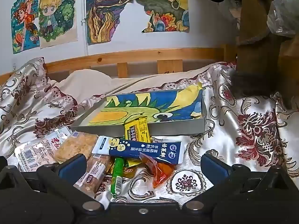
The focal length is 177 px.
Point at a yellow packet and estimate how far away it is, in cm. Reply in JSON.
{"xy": [138, 130], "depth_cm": 36.5}
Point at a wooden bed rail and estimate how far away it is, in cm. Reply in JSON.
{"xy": [141, 56], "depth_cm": 78.9}
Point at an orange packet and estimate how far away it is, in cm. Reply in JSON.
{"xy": [162, 172], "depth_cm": 28.4}
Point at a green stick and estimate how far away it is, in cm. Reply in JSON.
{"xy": [117, 174], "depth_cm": 29.5}
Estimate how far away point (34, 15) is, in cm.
78.6
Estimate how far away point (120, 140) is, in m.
0.34
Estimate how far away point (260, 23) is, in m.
0.34
